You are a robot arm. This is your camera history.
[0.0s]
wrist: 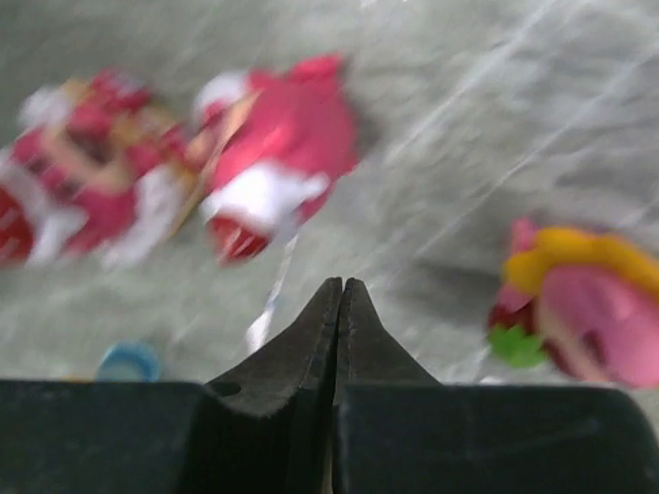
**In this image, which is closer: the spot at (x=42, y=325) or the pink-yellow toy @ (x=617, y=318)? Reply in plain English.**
Of the pink-yellow toy @ (x=617, y=318) and the spot at (x=42, y=325), the one nearer the lens is the pink-yellow toy @ (x=617, y=318).

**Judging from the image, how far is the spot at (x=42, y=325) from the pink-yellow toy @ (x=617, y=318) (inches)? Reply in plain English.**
distance from the spot at (x=42, y=325) to the pink-yellow toy @ (x=617, y=318) is roughly 8.7in

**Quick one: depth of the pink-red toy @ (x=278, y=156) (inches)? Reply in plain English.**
In camera coordinates, the pink-red toy @ (x=278, y=156) has a depth of 4.6in.

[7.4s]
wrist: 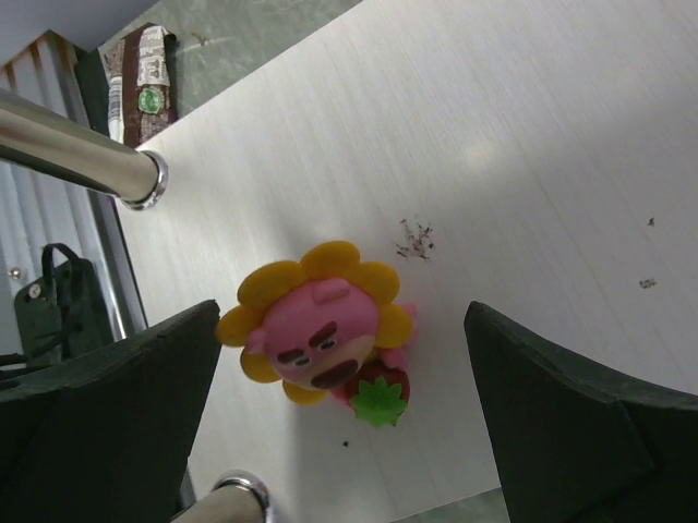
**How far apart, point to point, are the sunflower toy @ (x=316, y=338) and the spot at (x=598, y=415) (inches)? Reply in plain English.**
The vector from the sunflower toy @ (x=316, y=338) to the spot at (x=598, y=415) has a length of 2.8in.

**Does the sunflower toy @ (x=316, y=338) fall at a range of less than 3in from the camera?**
No

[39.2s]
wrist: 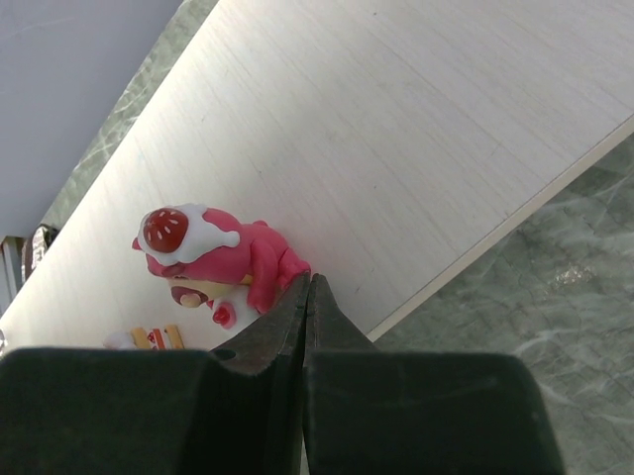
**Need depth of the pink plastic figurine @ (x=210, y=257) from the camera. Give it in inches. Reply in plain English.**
Relative to the camera, the pink plastic figurine @ (x=210, y=257) sits at a depth of 5.0in.

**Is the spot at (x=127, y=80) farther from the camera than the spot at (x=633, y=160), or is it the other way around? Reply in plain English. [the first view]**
As for the spot at (x=127, y=80) and the spot at (x=633, y=160), the farther away is the spot at (x=127, y=80).

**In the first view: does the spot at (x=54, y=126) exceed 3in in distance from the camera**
Yes

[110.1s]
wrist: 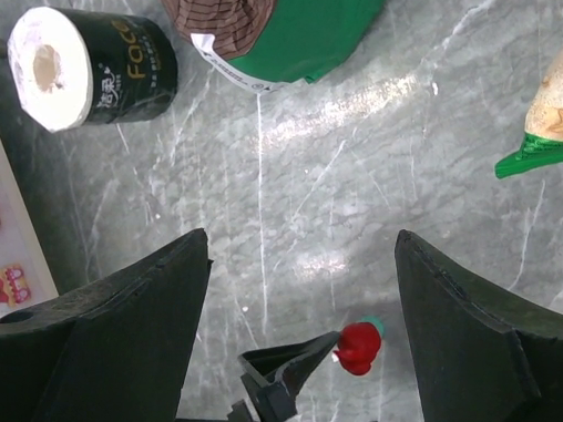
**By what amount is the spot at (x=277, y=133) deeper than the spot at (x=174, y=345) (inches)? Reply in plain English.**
Depth-wise, the spot at (x=277, y=133) exceeds the spot at (x=174, y=345) by 10.6in.

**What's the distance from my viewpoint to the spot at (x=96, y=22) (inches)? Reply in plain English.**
The spot at (x=96, y=22) is at a depth of 14.3in.

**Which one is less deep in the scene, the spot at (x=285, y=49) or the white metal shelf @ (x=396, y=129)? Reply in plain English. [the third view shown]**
Between the spot at (x=285, y=49) and the white metal shelf @ (x=396, y=129), the lens is nearest to the white metal shelf @ (x=396, y=129).

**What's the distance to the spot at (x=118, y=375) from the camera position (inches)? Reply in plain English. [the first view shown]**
Relative to the camera, the spot at (x=118, y=375) sits at a depth of 8.4in.

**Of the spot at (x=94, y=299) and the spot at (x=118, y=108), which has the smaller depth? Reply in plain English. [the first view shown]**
Comparing the spot at (x=94, y=299) with the spot at (x=118, y=108), the nearer to the camera is the spot at (x=118, y=108).

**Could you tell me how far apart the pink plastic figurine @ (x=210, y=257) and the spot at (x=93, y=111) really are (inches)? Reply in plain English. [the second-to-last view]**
Taking depth into account, the pink plastic figurine @ (x=210, y=257) and the spot at (x=93, y=111) are 15.1in apart.

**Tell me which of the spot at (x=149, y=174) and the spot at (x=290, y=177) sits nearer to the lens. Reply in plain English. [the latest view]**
From the camera's viewpoint, the closer of the spot at (x=149, y=174) and the spot at (x=290, y=177) is the spot at (x=290, y=177).

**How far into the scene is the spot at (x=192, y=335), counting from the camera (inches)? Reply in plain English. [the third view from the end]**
In camera coordinates, the spot at (x=192, y=335) has a depth of 4.9in.

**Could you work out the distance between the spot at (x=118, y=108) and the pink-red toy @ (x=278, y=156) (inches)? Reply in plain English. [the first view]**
The spot at (x=118, y=108) and the pink-red toy @ (x=278, y=156) are 2.9in apart.

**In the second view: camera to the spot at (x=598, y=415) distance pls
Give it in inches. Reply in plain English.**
Judging by eye, the spot at (x=598, y=415) is 2.6in from the camera.

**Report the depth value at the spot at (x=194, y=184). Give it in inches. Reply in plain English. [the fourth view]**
From where the picture was taken, the spot at (x=194, y=184) is about 18.0in away.

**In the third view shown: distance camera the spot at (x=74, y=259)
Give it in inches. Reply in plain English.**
The depth of the spot at (x=74, y=259) is 10.4in.

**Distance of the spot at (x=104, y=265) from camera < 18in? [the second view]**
Yes

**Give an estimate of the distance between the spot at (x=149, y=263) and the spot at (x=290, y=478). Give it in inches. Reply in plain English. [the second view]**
Between the spot at (x=149, y=263) and the spot at (x=290, y=478), the distance is 4.7in.

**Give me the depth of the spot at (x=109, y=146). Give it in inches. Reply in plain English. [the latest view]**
Seen from the camera, the spot at (x=109, y=146) lies at a depth of 20.2in.

